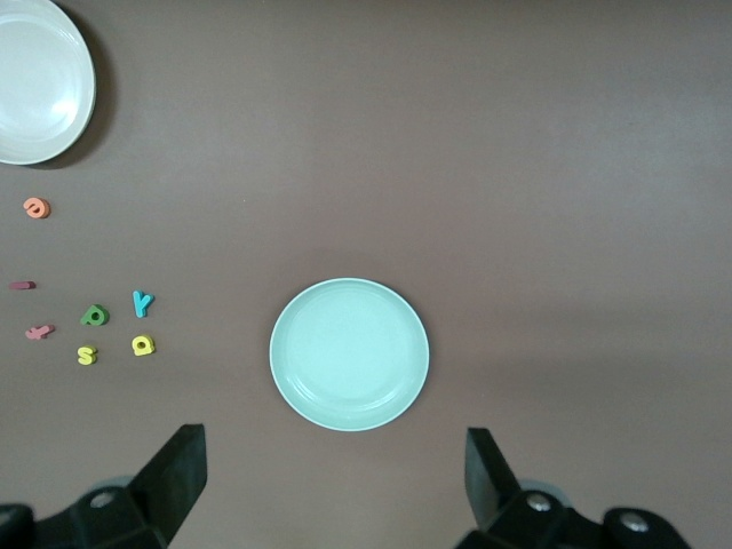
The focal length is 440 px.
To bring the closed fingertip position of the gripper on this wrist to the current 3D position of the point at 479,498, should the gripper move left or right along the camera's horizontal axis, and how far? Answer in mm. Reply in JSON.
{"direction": "right", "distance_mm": 43}

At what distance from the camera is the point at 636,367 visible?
0.556 meters

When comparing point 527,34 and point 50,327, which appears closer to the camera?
point 527,34

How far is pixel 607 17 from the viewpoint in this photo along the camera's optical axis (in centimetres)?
49.9

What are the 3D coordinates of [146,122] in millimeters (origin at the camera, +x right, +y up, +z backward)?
(-273, 189, -540)

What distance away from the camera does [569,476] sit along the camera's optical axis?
58.1 cm

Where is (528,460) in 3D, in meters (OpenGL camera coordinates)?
(0.212, -0.243, -0.581)

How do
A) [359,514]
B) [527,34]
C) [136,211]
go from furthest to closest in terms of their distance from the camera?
[359,514], [136,211], [527,34]

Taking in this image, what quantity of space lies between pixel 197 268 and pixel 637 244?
547mm

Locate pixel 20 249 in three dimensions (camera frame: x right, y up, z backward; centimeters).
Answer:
(-45.5, 3.4, -57.1)

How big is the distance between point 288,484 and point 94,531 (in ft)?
1.838

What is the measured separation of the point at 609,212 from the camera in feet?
1.738

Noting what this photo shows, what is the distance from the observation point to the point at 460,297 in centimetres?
55.4

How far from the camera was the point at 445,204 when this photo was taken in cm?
53.8

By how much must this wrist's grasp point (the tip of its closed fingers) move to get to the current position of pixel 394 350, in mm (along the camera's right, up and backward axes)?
(43, -34, -399)

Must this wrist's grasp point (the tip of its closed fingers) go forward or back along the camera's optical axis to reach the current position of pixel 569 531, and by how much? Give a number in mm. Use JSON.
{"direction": "back", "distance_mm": 65}

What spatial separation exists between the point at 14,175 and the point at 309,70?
39.9cm

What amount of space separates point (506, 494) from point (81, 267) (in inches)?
24.33

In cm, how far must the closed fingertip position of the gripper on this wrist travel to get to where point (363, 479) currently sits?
48.4

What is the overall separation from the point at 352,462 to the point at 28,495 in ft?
1.537

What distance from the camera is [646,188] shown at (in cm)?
52.3

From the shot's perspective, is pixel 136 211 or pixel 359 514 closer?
pixel 136 211

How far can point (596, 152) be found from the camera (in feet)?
1.708

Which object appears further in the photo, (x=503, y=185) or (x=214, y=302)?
(x=214, y=302)

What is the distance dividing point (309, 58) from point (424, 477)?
0.552 metres

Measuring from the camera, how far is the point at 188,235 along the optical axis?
1.832 ft

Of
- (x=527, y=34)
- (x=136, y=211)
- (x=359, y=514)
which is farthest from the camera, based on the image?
(x=359, y=514)
